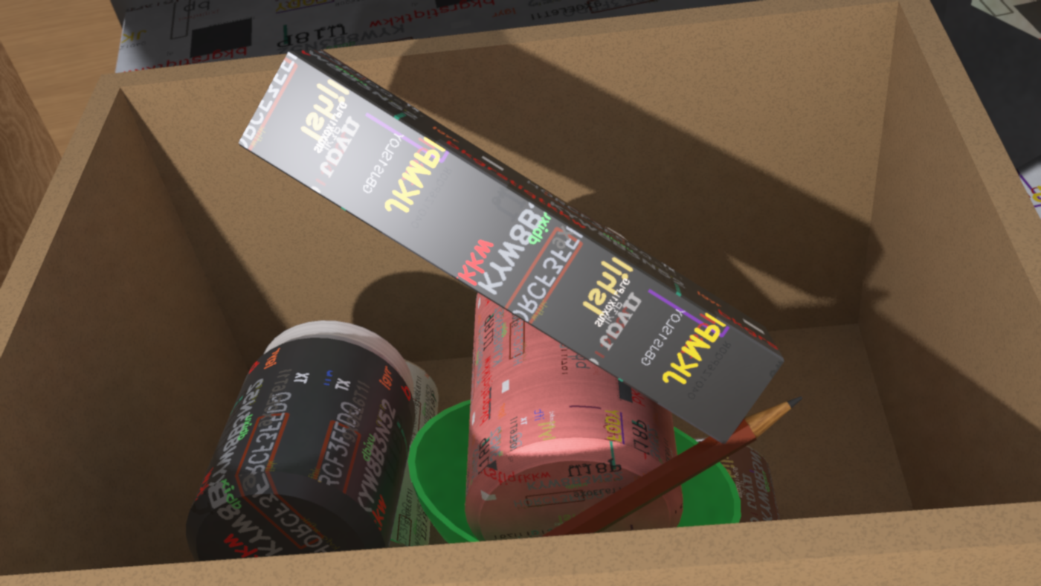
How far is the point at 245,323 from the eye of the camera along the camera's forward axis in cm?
66.3

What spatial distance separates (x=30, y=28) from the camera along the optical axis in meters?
2.370

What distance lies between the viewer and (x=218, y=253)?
24.55 inches

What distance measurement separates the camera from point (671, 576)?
32.4 cm

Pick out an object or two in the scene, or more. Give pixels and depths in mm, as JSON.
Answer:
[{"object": "box", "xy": [512, 242], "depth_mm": 395}, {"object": "pencil", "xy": [670, 475], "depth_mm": 409}]

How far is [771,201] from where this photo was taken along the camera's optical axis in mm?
597

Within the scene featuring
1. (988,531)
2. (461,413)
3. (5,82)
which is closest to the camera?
(988,531)

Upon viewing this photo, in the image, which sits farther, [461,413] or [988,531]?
[461,413]

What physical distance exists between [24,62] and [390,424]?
6.855 ft

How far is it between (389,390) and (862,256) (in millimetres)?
289

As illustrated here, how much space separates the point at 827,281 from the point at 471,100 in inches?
9.32

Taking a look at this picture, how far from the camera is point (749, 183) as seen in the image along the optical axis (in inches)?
23.18

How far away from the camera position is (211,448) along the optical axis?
0.621 metres

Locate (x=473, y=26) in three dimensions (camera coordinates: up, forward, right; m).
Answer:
(0.231, 0.963, -0.041)

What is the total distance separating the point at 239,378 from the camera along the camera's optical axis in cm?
67.7

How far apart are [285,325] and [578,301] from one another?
312 mm

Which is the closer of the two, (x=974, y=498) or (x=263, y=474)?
(x=263, y=474)

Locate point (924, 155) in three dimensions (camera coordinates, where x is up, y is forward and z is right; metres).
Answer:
(0.061, 0.494, 0.179)
